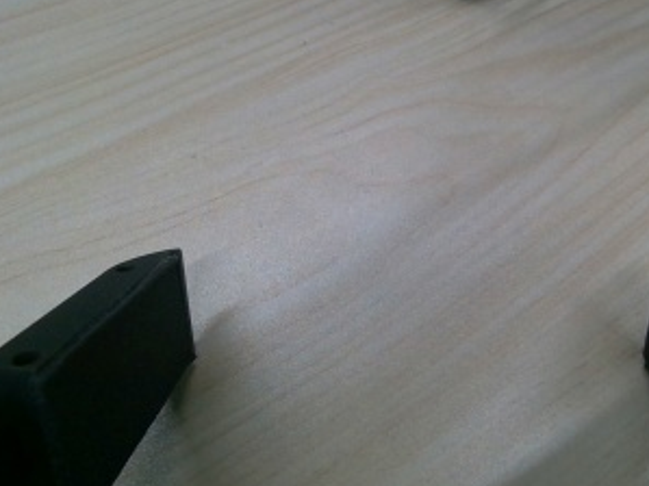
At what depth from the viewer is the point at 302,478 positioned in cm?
8.9

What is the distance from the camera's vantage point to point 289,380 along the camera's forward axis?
9.8 cm

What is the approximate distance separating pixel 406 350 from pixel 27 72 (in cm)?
13.5

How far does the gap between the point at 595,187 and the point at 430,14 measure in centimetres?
7.4

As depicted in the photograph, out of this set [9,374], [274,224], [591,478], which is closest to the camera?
[9,374]

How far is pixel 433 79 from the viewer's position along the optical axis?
0.427 ft

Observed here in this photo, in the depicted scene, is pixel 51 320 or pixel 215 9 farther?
pixel 215 9

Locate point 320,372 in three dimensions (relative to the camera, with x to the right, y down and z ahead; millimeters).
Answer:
(-1, 27, 98)

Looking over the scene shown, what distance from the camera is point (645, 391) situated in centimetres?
8.8

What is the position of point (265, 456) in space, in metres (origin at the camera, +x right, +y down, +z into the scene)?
(-0.011, 0.041, 0.092)

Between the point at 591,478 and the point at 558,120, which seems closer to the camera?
the point at 591,478

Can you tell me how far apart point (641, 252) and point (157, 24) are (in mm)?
150

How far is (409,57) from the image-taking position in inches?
5.30

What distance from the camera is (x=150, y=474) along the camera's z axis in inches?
3.66

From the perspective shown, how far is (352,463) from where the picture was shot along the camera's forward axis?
0.089 m

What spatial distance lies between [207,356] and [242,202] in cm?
3.8

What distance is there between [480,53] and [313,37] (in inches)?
1.95

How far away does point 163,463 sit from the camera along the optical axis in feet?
0.307

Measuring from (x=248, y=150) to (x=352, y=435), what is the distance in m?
0.074

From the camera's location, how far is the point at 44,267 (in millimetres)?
116

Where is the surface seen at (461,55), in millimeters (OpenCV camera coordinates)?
(40, -54, 133)

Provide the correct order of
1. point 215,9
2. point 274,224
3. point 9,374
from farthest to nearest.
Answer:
1. point 215,9
2. point 274,224
3. point 9,374

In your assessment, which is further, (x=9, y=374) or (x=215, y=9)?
(x=215, y=9)
